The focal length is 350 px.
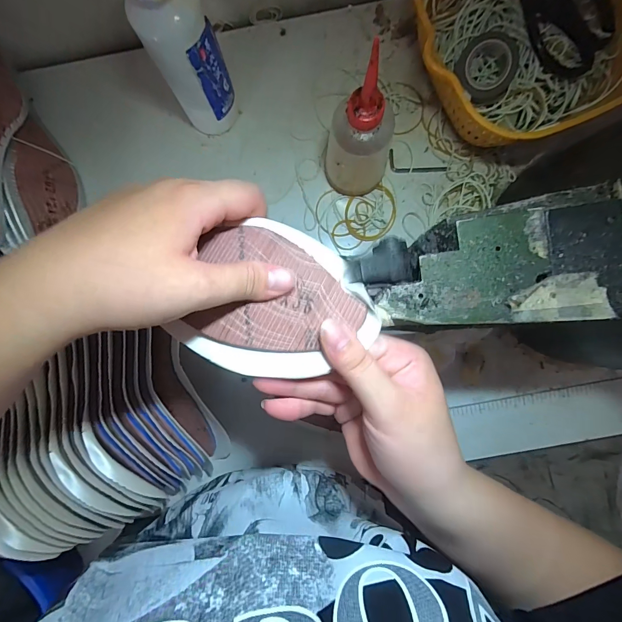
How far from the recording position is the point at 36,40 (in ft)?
1.164

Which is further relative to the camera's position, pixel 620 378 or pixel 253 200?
pixel 620 378

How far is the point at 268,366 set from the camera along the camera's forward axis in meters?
0.216

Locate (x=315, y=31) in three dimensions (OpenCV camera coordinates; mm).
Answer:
(4, -307, 399)

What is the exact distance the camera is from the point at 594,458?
3.686 ft

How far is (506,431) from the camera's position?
40.3 cm

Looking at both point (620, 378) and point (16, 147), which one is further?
point (620, 378)

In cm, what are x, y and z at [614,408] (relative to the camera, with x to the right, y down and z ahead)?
(34.1, 11.1, 40.1)

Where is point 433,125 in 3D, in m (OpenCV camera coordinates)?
(0.134, -0.203, 0.398)

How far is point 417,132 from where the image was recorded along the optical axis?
39.9cm

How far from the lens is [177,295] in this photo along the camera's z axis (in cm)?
16.1

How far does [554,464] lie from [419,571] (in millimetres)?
1253

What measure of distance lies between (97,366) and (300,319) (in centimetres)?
25.5

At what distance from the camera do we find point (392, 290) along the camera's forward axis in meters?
0.217

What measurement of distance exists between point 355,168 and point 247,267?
0.233 m

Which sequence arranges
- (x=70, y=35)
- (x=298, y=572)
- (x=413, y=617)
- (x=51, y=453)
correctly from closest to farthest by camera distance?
1. (x=413, y=617)
2. (x=298, y=572)
3. (x=51, y=453)
4. (x=70, y=35)

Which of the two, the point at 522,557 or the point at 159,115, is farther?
the point at 159,115

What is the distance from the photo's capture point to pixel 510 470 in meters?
1.122

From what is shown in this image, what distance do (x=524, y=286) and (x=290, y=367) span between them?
5.87 inches

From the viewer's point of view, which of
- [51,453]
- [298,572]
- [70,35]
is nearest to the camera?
[298,572]

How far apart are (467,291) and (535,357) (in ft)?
0.831

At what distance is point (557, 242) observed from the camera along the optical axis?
21.6 centimetres

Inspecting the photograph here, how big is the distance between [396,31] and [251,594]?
1.728ft
